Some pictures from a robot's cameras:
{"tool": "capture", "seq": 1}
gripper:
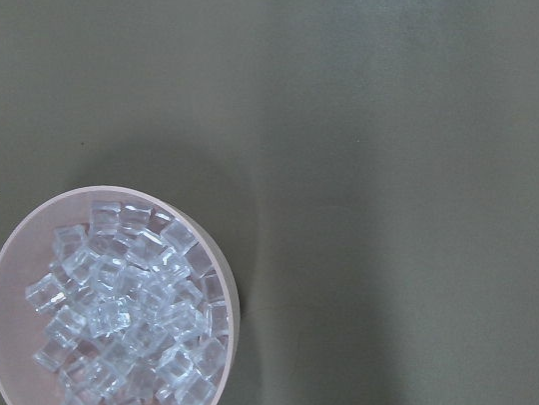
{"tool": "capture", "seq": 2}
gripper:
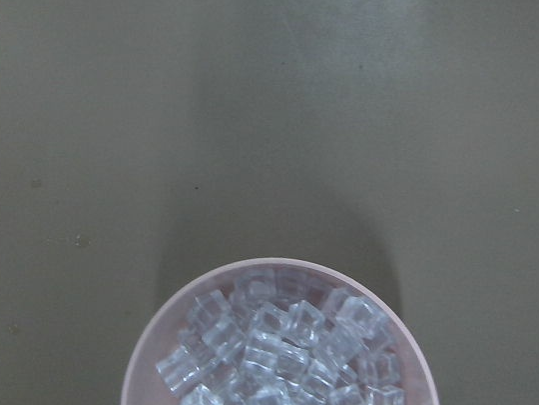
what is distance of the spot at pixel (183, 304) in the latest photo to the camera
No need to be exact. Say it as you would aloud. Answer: Three hundred nineteen millimetres
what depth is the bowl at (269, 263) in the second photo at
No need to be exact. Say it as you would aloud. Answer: Two hundred ninety-nine millimetres
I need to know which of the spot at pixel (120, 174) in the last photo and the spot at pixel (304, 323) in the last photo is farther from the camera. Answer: The spot at pixel (120, 174) in the last photo
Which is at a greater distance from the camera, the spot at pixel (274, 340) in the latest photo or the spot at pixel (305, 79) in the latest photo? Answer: The spot at pixel (305, 79) in the latest photo
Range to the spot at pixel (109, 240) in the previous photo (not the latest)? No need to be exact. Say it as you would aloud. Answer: Three hundred eighty-one millimetres
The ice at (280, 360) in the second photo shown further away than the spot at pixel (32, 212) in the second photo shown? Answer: No
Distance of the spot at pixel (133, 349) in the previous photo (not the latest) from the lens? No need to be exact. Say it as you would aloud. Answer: Three hundred seventy-three millimetres
